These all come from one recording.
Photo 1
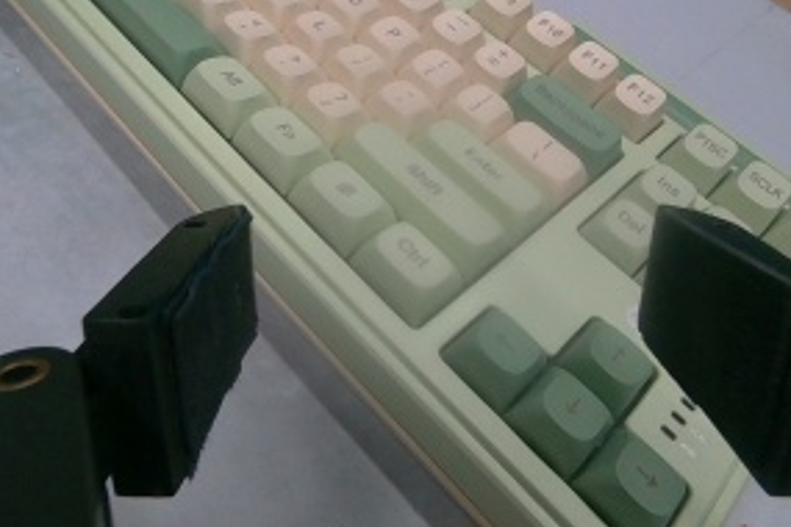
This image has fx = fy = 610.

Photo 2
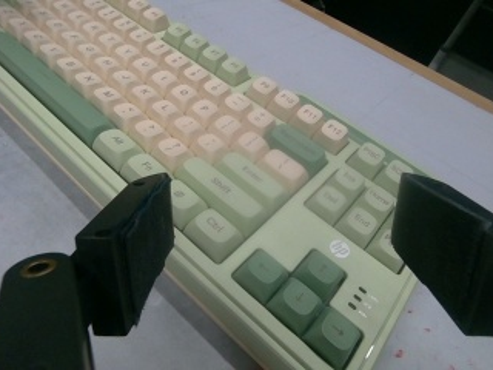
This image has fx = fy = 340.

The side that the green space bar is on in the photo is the left.
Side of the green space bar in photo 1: left.
